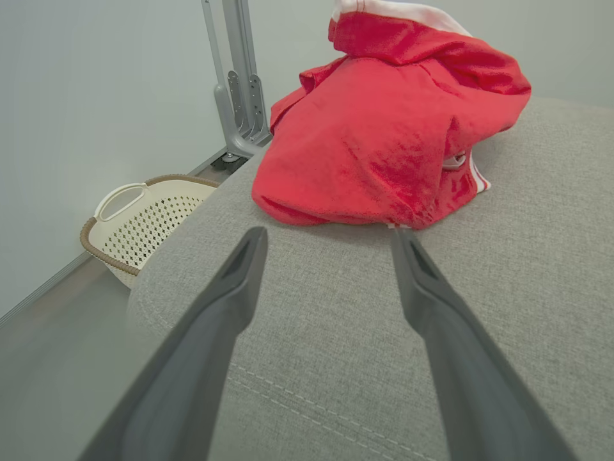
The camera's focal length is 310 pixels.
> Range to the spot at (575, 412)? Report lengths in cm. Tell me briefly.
Along the camera's viewing axis, the spot at (575, 412) is 14.2 cm out.
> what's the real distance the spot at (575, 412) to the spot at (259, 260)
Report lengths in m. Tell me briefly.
Taking depth into account, the spot at (575, 412) and the spot at (259, 260) are 0.172 m apart.
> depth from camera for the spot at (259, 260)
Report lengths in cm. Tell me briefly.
In camera coordinates, the spot at (259, 260) has a depth of 9.6 cm.
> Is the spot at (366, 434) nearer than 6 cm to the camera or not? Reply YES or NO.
NO
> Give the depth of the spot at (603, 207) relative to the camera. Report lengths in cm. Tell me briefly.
The spot at (603, 207) is at a depth of 21.7 cm.
